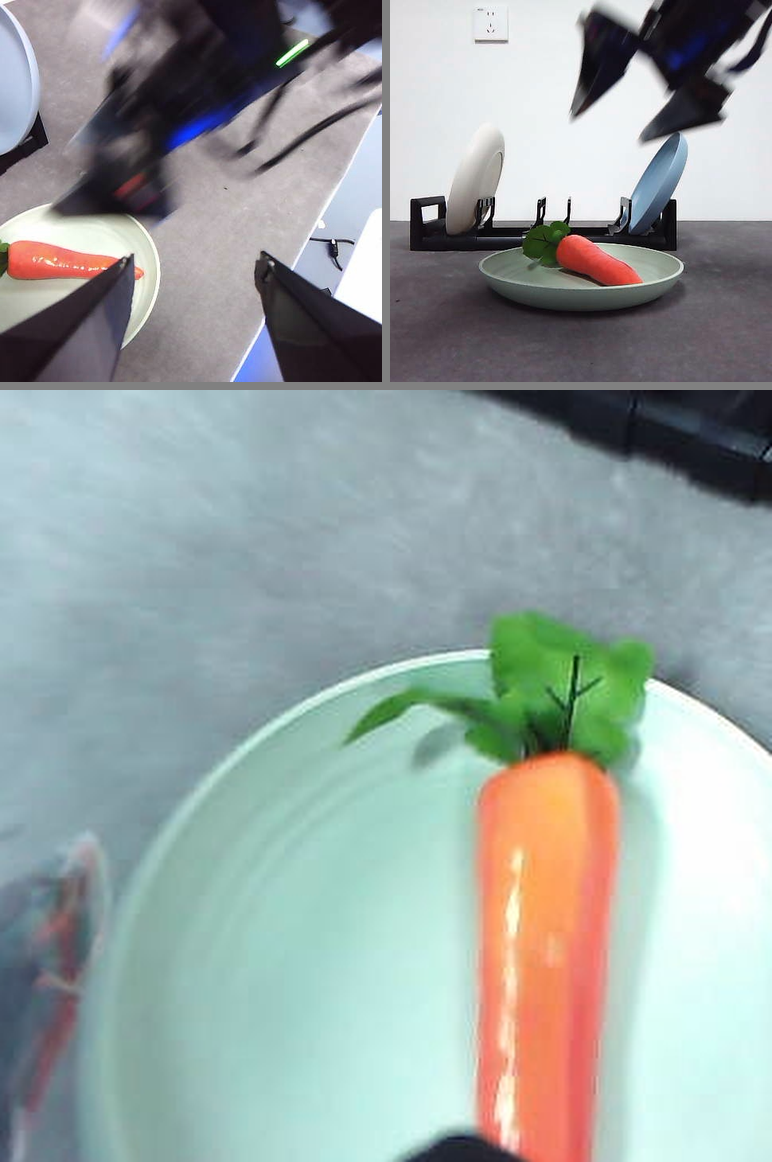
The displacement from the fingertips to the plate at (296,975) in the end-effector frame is 41 millimetres to the left, 106 millimetres down and 117 millimetres forward.
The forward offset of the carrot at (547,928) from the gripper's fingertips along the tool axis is 87 millimetres.
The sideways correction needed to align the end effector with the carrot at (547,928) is 24 millimetres to the right.
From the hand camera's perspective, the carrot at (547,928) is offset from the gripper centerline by 70 millimetres down.
